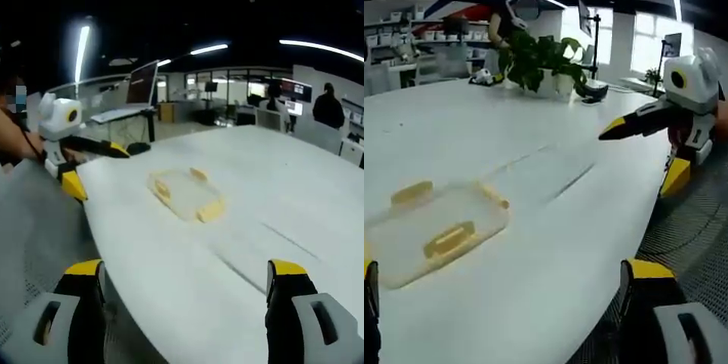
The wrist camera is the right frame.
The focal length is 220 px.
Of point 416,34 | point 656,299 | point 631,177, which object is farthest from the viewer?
point 416,34

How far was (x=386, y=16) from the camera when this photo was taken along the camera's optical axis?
2.39 m

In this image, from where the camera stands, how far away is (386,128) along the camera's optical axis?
1.475ft

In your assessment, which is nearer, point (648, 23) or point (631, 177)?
point (631, 177)

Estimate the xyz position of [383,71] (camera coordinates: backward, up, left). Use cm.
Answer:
(-91.8, 66.6, 96.3)

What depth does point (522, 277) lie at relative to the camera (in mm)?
203

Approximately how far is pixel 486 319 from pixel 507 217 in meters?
0.14

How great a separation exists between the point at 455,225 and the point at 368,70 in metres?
1.30

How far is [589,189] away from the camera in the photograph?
1.148 feet

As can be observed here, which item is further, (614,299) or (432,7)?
(432,7)

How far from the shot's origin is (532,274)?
20.8 cm

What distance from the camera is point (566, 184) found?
352 mm

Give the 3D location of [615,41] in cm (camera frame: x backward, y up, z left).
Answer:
(-429.5, 329.9, -185.2)

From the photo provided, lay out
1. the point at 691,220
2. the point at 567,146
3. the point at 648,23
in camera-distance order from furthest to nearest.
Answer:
the point at 648,23, the point at 567,146, the point at 691,220

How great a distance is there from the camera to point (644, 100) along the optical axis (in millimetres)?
1289

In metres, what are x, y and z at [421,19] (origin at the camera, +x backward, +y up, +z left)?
(-2.781, 3.132, 2.263)

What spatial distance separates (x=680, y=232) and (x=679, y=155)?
0.12 m

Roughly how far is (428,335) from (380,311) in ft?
0.17

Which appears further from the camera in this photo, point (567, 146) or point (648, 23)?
point (648, 23)

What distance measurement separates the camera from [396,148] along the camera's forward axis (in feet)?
1.22

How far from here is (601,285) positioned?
20.5 cm

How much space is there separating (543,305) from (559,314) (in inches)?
0.68

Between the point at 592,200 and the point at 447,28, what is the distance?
13.986 feet
